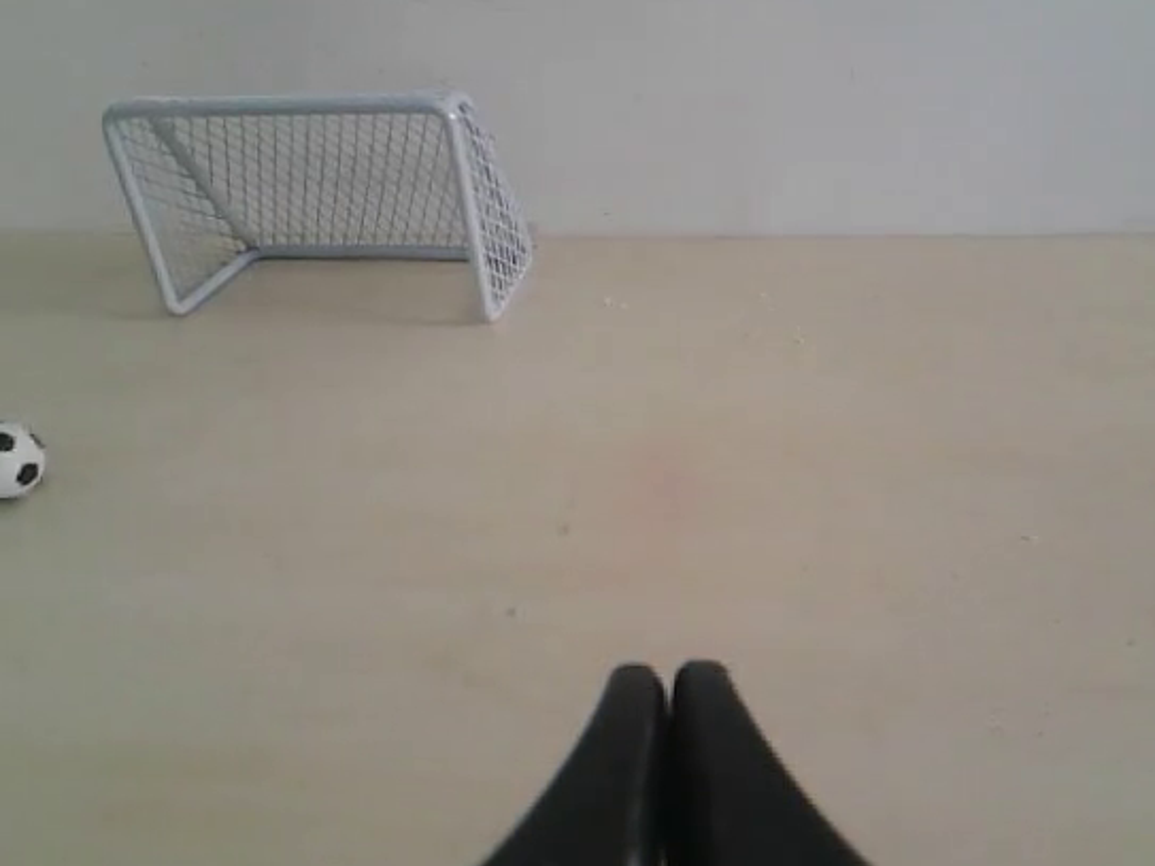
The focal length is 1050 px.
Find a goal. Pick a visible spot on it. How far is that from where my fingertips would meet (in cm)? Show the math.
Where the fingertips would meet: pixel (673, 737), depth ≈ 12.0 cm
Goal: pixel (322, 188), depth ≈ 65.1 cm
Ahead = object depth − fingertip depth = 65.1 − 12.0 = 53.1 cm
Right of the fingertips ≈ -21.9 cm
Down from the fingertips ≈ -19.9 cm
Straight-line distance = √(ahead² + right² + down²) = √(53.1² + (-21.9)² + (-19.9)²) = 60.8 cm
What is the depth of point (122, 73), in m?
0.660
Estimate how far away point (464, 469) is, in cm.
47.2
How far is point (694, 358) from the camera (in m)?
0.539
